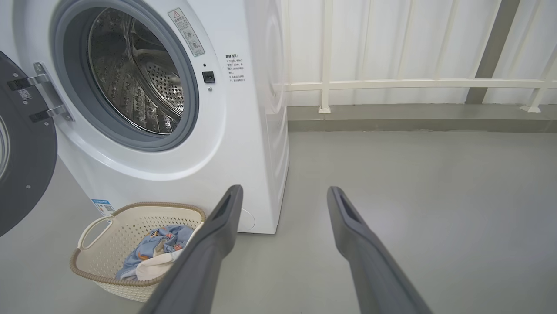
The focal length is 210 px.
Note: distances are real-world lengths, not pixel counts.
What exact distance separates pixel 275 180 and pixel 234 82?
0.28 meters

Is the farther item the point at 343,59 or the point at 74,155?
the point at 343,59

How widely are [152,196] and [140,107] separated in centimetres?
24.6

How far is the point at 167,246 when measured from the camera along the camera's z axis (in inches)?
20.61

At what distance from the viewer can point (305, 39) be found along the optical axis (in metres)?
1.10

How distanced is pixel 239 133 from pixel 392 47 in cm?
102.8

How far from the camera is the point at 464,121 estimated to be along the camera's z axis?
1.03m

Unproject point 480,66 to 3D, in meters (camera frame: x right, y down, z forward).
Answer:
(1.007, -0.438, 1.022)

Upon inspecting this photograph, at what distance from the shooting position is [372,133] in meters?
1.12

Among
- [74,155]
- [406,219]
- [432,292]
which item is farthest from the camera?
[406,219]

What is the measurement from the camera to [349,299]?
0.46 m

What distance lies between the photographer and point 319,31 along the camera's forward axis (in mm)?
1065

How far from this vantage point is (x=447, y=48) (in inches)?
40.07

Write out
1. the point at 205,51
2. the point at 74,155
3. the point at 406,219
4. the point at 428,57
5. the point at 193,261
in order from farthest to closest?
the point at 428,57
the point at 406,219
the point at 74,155
the point at 205,51
the point at 193,261

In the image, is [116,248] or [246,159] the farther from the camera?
[116,248]

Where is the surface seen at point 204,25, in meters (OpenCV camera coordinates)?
(-0.116, -0.208, 0.346)

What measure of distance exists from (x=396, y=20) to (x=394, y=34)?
59 millimetres

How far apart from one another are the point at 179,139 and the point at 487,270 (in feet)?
2.52

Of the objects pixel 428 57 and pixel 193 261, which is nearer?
pixel 193 261

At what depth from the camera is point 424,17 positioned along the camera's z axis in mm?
975

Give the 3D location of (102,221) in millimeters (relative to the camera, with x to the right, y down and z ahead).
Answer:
(-445, 171, 547)

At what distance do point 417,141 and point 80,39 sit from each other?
1223 mm

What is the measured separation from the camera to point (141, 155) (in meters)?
0.53
